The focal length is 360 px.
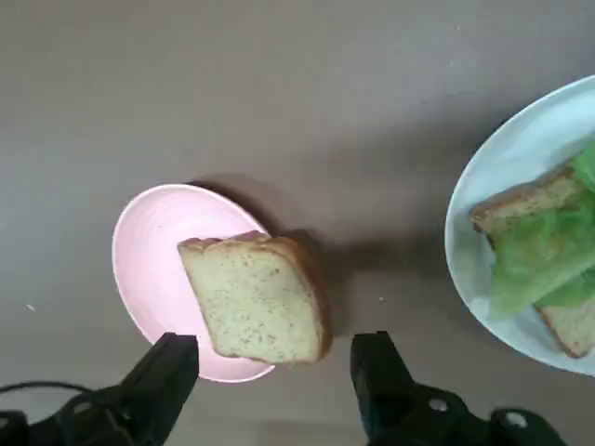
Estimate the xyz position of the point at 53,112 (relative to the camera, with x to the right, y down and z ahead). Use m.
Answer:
(-0.253, -0.117, 0.365)

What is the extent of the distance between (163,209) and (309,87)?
0.172 meters

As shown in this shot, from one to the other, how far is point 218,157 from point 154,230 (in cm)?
10.3

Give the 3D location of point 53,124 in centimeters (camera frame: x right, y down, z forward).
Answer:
(-25.7, -10.6, 37.0)

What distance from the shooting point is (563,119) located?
206 millimetres

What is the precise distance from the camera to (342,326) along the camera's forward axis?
1.035 ft

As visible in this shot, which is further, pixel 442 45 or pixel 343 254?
pixel 343 254

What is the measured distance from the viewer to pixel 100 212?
0.384 m

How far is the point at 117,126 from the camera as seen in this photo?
340 mm

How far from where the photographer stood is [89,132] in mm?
355

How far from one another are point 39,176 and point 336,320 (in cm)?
36.5

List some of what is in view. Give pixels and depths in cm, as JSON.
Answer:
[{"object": "pink plate", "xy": [144, 266], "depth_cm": 36.5}, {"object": "white plate", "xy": [502, 177], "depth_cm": 22.7}, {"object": "tan bread slice", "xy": [255, 297], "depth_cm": 28.5}]

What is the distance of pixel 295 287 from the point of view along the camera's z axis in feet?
0.847

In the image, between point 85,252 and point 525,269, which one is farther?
point 85,252

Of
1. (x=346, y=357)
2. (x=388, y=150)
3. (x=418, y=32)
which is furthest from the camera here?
(x=346, y=357)

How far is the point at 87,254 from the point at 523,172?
436mm

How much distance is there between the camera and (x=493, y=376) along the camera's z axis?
0.912 ft

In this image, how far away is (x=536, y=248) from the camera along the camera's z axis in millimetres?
203
